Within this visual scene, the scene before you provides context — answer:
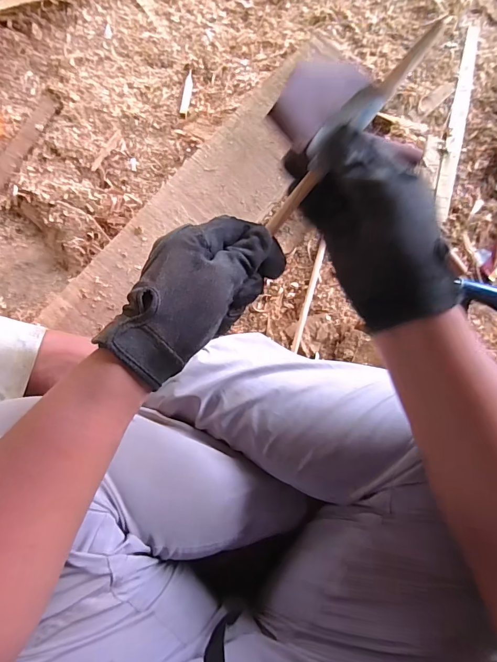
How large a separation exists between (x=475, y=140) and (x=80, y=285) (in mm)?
621

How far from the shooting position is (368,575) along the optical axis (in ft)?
1.21

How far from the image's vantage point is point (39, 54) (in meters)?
0.60

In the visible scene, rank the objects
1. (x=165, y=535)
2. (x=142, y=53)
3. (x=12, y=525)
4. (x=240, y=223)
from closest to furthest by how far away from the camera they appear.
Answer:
(x=12, y=525)
(x=240, y=223)
(x=165, y=535)
(x=142, y=53)

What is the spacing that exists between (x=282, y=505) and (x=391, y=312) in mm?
270

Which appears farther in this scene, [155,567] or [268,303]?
[268,303]

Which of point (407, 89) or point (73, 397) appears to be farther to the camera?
point (407, 89)

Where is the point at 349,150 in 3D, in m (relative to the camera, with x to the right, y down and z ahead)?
(0.073, -0.130, 0.280)

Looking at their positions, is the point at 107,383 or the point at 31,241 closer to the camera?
the point at 107,383

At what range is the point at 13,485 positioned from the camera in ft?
0.79

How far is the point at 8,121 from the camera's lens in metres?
0.57

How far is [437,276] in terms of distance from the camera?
27.6 cm

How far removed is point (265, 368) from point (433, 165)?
1.379 ft

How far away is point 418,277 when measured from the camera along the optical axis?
272 mm

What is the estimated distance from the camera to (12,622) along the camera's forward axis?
245 mm

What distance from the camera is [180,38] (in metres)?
0.62

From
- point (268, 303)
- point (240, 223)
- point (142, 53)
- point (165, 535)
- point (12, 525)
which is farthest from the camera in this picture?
point (142, 53)

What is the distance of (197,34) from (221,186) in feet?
0.97

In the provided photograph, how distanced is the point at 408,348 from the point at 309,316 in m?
0.27

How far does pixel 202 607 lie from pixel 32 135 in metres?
0.67

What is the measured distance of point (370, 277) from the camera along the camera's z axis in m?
0.30

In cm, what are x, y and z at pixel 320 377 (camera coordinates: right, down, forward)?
(7.7, 5.0, 41.6)

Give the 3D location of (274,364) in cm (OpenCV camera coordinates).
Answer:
(3.0, 3.8, 43.7)
